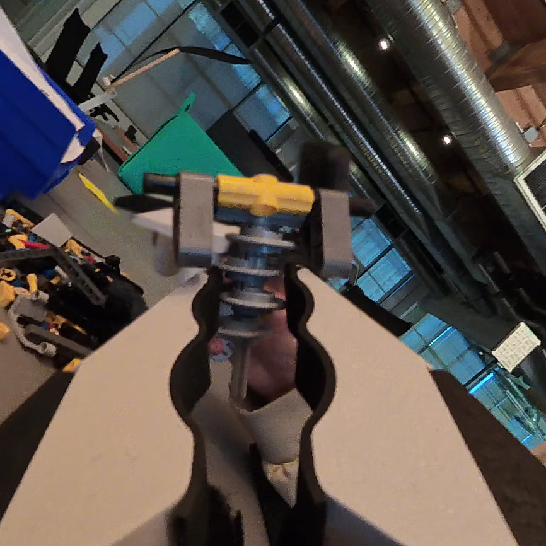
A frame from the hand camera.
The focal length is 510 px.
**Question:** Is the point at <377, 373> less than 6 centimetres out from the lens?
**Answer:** No.

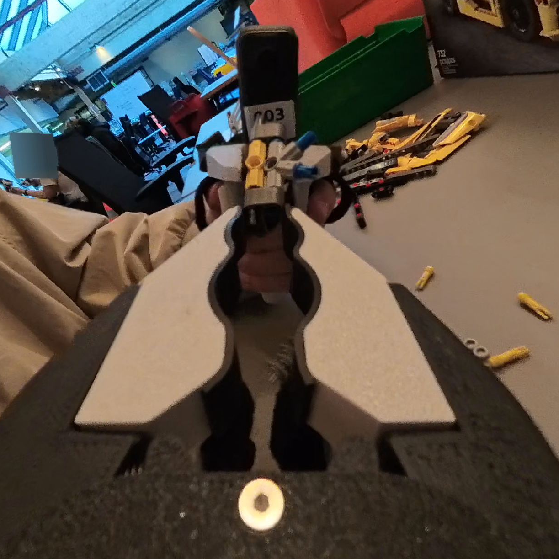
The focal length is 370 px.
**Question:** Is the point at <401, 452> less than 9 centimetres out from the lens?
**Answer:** Yes.

